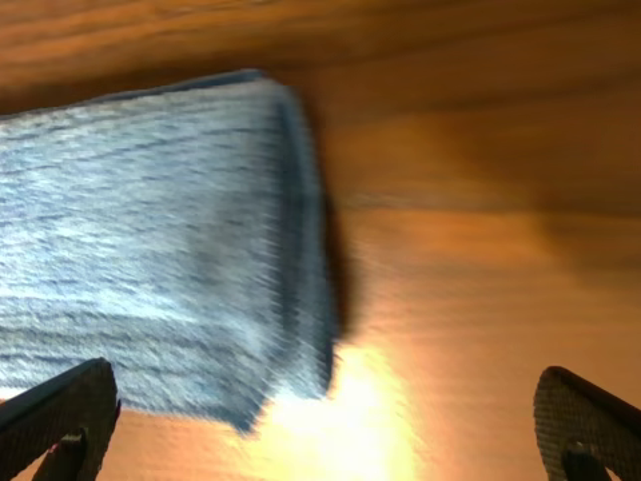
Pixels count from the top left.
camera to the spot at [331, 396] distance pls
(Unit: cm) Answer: Its depth is about 14.9 cm.
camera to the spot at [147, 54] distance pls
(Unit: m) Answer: It's about 0.137 m away.
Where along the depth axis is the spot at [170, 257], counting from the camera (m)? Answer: 0.119 m from the camera.
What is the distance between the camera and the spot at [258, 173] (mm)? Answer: The depth is 107 mm.
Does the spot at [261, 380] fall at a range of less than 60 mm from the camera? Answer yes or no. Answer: no
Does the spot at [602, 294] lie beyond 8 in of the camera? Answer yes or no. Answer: no
